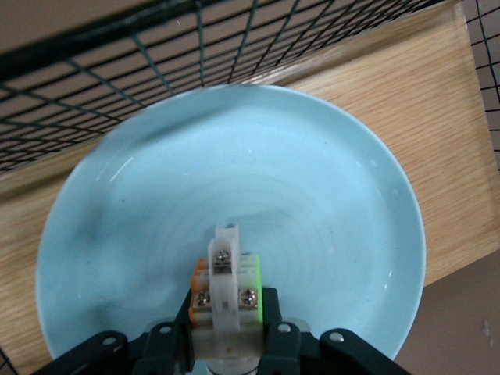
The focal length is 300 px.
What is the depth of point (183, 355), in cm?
11.5
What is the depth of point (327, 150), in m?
0.158
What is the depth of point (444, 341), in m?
0.400
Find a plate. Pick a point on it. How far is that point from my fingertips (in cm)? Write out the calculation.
Where the fingertips would meet: at (233, 305), depth ≈ 16.4 cm
Plate: at (271, 160), depth ≈ 15.6 cm
Forward = object depth - fingertip depth = 15.6 - 16.4 = -0.8 cm
Right of the fingertips ≈ 2.0 cm
Down from the fingertips ≈ -7.8 cm
Distance = sqrt(forward^2 + right^2 + down^2) = sqrt((-0.8)^2 + 2.0^2 + (-7.8)^2) = 8.1 cm
